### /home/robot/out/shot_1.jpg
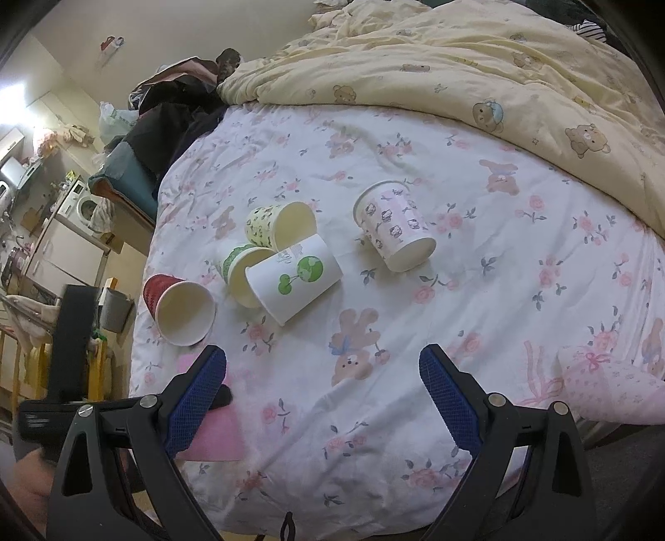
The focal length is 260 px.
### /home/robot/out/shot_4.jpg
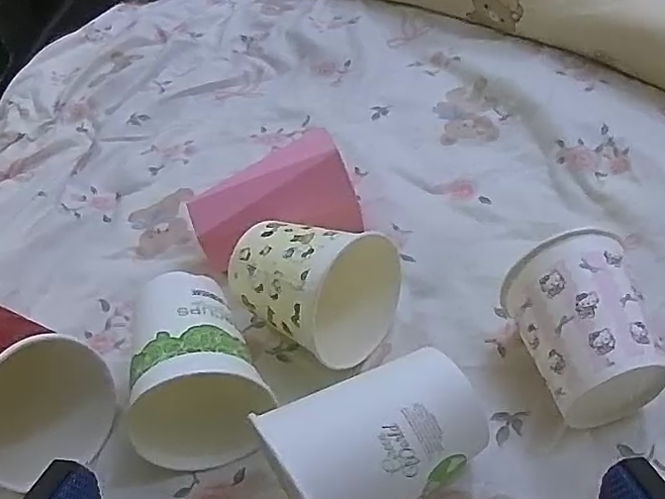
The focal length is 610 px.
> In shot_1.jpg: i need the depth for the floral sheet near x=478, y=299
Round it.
0.20 m
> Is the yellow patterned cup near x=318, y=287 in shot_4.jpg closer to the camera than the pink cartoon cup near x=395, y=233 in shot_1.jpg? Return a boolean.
False
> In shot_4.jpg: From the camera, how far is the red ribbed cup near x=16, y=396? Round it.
0.29 m
